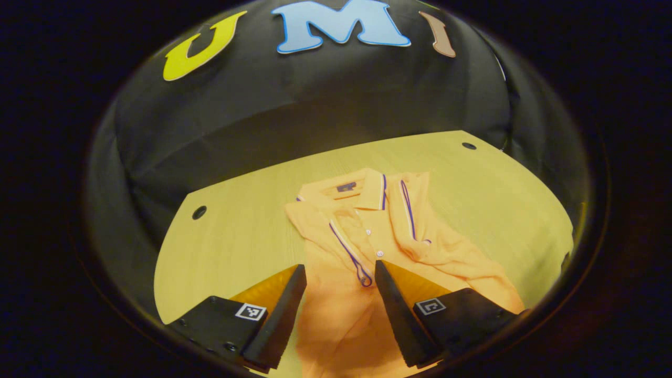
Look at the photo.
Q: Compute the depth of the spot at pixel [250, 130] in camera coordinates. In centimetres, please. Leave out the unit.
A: 40.8
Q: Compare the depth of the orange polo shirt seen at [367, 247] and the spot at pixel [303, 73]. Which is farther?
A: spot at pixel [303, 73]
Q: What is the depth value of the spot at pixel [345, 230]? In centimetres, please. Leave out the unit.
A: 24.8
